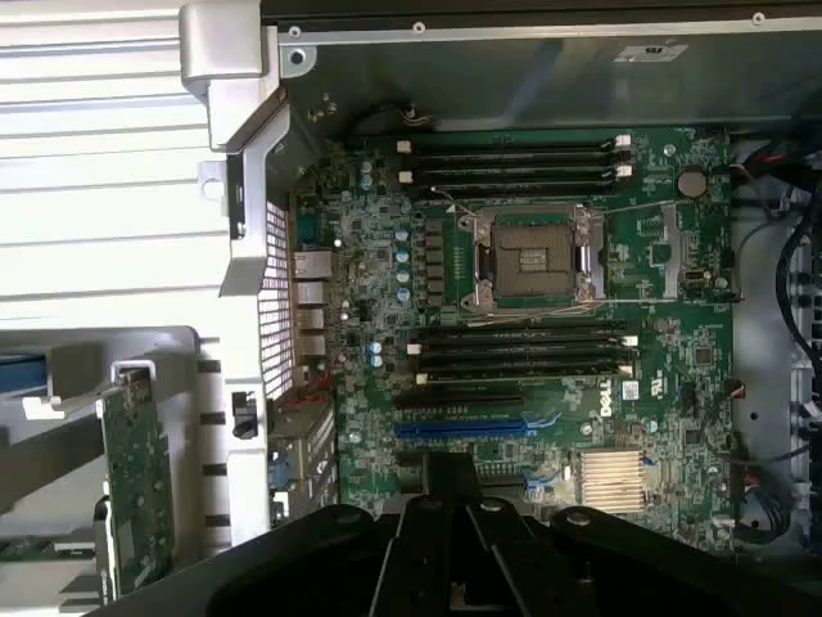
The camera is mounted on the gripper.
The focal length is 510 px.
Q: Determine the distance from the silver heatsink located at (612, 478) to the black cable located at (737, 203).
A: Roughly 21.7 centimetres.
